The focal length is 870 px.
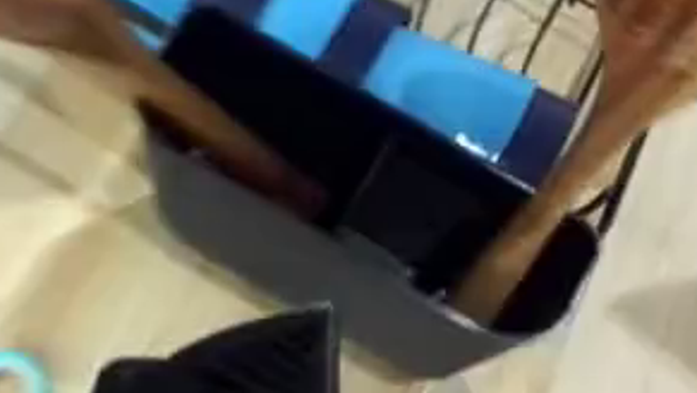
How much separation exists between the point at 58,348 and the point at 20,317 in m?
0.021

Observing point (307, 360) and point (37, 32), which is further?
point (37, 32)

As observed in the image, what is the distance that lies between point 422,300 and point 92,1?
12.8cm

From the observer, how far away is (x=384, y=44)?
352 millimetres

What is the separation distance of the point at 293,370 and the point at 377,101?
0.497 feet

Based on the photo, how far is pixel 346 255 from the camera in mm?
273

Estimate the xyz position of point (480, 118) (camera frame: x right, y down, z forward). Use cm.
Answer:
(5.1, -3.0, 34.1)

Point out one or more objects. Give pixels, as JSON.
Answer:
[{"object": "black utensil holder", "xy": [350, 231]}]

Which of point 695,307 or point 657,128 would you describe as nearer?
point 695,307

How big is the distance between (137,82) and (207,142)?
0.037 metres

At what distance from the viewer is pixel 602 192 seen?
450 mm

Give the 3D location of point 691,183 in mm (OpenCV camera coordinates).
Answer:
(183, -7, 468)

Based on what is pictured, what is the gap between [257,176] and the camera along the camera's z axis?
0.999 ft

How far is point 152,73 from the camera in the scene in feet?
0.826

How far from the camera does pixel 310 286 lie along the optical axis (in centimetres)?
32.1

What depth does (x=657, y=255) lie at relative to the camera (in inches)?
17.53

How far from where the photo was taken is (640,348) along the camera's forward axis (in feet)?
1.385

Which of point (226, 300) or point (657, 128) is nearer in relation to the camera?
point (226, 300)
